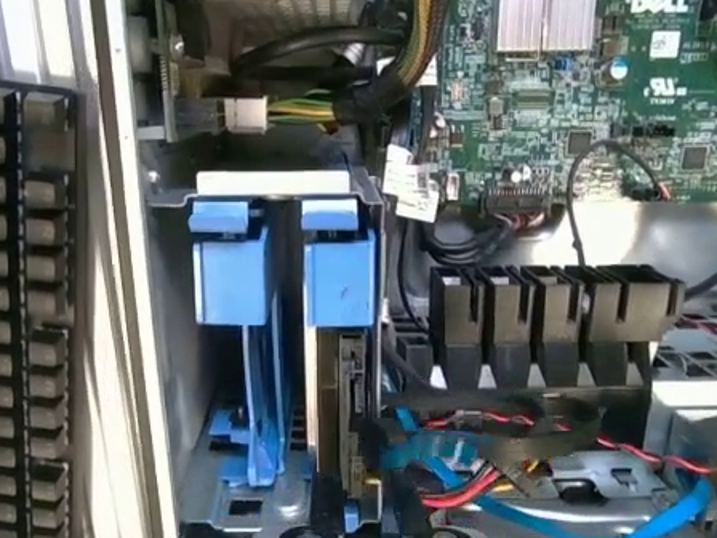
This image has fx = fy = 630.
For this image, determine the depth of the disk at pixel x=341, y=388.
About 20.8 centimeters.

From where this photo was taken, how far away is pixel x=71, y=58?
About 32.1 centimeters.

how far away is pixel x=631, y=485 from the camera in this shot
About 27.5 centimeters.

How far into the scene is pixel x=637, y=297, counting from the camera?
About 26.5 centimeters.

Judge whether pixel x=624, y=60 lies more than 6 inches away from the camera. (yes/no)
Yes.

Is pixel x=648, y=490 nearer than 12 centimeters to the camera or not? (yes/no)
No.

